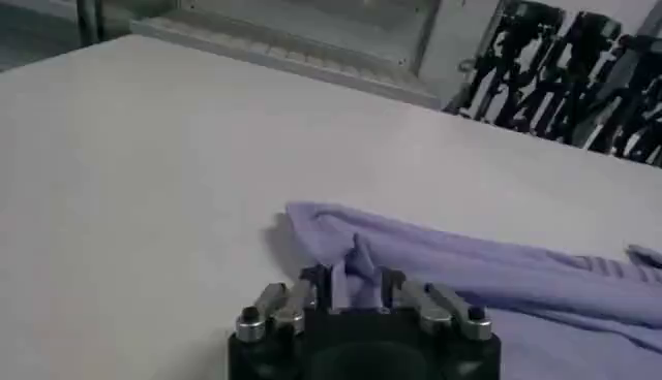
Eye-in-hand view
point 275,166 depth from viewpoint - 0.343 metres.
depth order point 69,44 vs point 318,167 - farther - Point 69,44.
distance camera to point 270,200 - 0.293 metres.
point 301,92 distance to camera - 0.556 metres.
camera range gap point 488,86 over point 96,337 - 1.020 metres.
